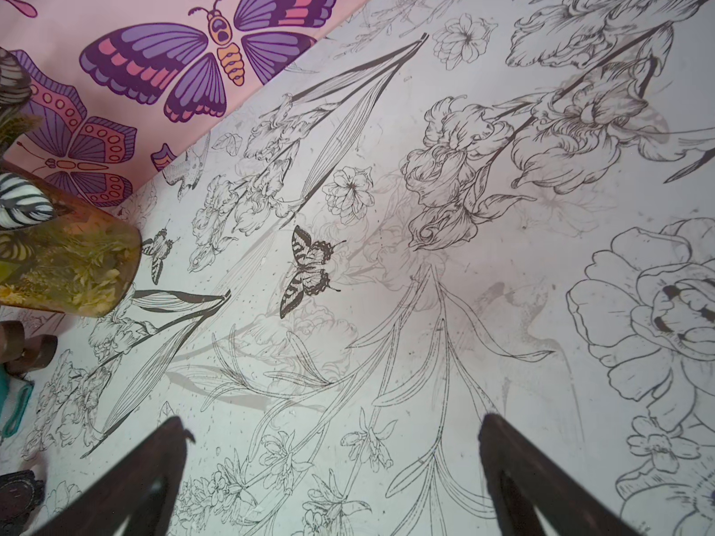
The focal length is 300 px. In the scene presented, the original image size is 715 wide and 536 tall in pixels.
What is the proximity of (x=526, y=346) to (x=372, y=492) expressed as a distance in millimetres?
139

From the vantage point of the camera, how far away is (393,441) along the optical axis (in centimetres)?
21.8

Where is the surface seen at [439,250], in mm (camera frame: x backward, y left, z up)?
(-248, -64, 14)

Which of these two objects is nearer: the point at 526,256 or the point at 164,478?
the point at 164,478

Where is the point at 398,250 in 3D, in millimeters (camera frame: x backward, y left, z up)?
(-262, -34, 14)

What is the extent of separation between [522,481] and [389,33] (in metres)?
0.41

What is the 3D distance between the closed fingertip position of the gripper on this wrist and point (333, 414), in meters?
0.16

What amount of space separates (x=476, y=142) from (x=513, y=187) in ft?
0.17

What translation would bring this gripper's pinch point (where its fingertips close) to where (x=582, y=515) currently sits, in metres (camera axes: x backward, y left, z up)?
(0.031, -0.052, 0.003)

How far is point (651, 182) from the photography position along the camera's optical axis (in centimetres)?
20.7

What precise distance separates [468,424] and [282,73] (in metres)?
0.45

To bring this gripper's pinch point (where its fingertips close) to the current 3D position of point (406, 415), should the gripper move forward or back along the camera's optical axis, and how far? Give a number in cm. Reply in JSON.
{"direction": "forward", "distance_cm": 12.4}

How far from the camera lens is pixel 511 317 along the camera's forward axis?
214 mm

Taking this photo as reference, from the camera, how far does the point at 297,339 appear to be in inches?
10.81

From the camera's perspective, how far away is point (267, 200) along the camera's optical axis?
34.9 centimetres

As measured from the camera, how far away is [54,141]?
42.3 centimetres

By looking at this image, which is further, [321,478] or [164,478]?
[321,478]

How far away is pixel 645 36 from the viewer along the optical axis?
236 millimetres

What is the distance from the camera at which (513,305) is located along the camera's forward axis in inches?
8.47

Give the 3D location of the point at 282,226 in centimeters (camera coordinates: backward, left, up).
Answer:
(-32.6, 8.4, 4.3)

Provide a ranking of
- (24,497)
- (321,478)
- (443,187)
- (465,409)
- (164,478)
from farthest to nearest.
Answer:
(24,497) > (443,187) > (321,478) > (465,409) > (164,478)

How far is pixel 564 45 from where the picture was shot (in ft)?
0.85

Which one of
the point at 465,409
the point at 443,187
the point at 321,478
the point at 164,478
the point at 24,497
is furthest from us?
the point at 24,497

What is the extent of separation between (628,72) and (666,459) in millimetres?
235

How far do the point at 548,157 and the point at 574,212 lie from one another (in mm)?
46

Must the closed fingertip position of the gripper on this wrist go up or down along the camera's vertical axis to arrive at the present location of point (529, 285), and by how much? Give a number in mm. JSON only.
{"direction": "up", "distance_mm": 38}

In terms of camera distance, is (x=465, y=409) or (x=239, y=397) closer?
(x=465, y=409)
